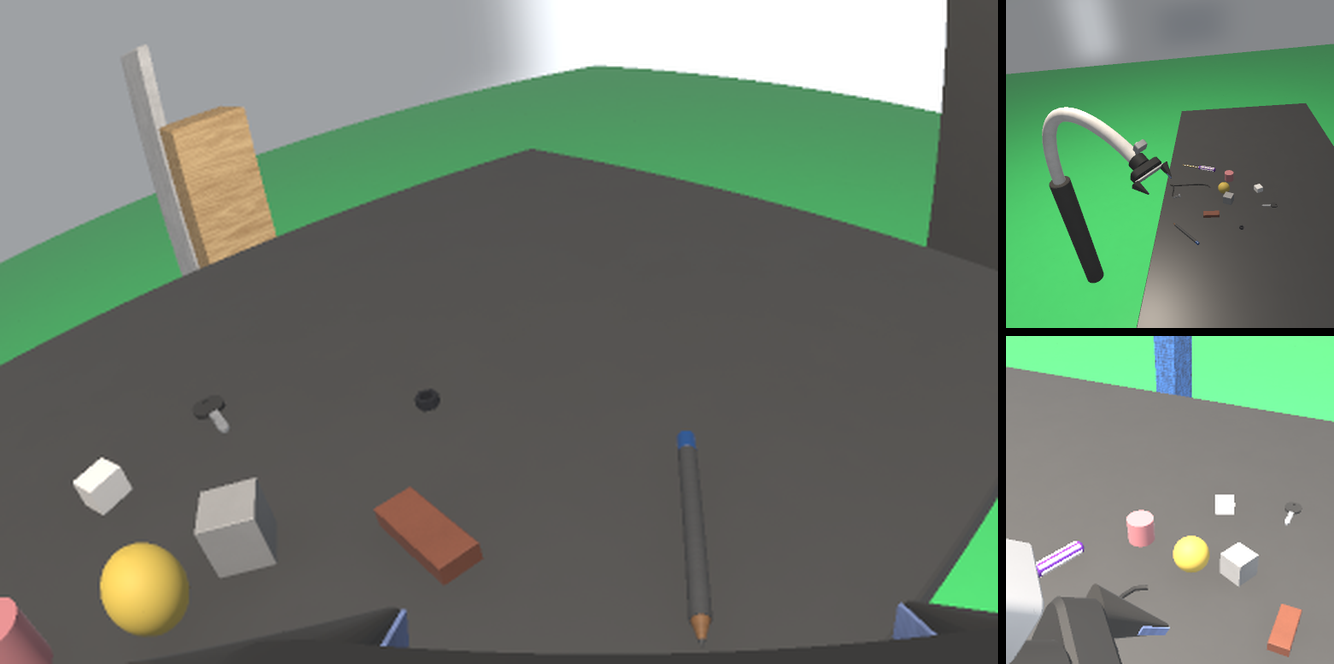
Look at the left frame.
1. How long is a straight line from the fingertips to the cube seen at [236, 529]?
Close to 23.4 centimetres.
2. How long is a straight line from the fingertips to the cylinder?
Close to 29.5 centimetres.
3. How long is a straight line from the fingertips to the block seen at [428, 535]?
Close to 19.0 centimetres.
